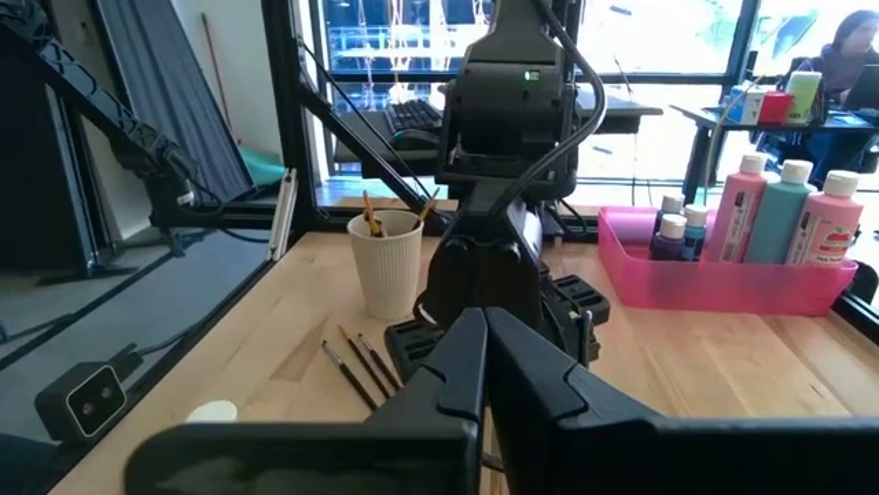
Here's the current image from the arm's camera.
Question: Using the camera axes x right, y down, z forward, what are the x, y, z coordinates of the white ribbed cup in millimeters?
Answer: (-64, 7, 467)

